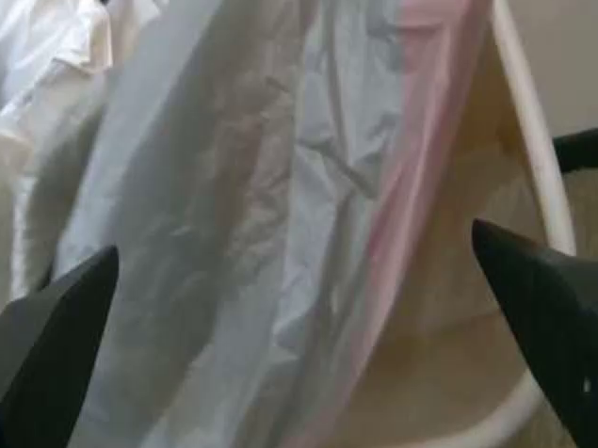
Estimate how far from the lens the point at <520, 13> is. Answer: roughly 26.0 inches
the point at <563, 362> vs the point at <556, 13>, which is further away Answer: the point at <556, 13>
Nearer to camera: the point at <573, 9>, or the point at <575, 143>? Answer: the point at <573, 9>
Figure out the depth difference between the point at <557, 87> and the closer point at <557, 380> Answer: roughly 23.7 inches
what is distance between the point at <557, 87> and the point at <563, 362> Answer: roughly 27.9 inches
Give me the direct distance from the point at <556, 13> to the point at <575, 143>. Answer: roughly 6.8 inches
